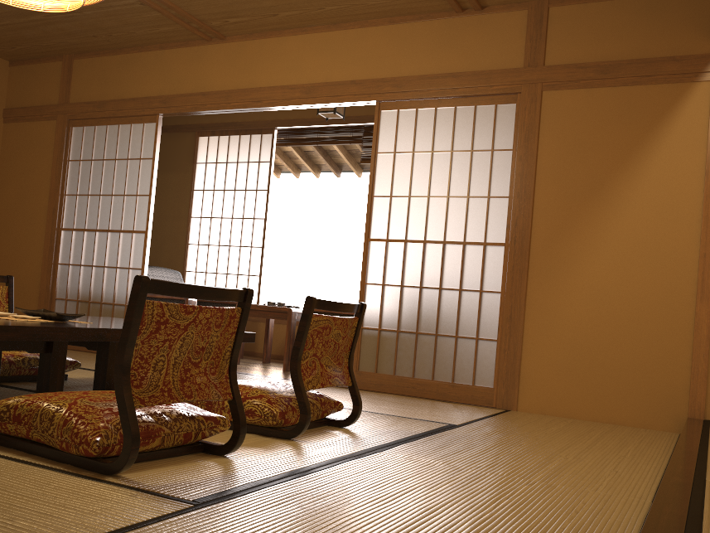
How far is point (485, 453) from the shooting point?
2839 millimetres

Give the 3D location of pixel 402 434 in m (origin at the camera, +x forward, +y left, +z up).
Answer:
(3.10, -0.20, -0.71)

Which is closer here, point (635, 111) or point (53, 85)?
point (635, 111)

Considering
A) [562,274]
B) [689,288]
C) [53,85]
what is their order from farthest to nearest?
[53,85] → [562,274] → [689,288]

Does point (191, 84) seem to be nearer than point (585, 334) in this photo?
No

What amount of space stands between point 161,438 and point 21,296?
187 inches

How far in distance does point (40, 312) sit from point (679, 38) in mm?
3644

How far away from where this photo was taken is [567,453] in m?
2.98

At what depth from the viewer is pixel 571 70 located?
442cm

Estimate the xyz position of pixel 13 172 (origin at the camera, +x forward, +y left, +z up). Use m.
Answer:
(6.52, 3.03, 0.84)

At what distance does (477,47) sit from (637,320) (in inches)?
77.1

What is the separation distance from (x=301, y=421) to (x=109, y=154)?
7.83 metres

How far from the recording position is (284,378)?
516 centimetres

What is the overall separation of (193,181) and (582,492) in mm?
6209

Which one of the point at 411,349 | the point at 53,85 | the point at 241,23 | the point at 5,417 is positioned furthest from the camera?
the point at 411,349

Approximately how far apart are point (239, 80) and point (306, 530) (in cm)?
443

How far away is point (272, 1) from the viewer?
16.1ft

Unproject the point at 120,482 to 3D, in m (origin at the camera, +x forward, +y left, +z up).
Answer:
(1.90, 0.62, -0.57)

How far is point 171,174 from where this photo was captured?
25.9 feet

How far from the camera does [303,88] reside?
524cm

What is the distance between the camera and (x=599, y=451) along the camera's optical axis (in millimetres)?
3110

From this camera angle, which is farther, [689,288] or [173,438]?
[689,288]

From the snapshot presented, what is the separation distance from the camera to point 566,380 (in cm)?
427
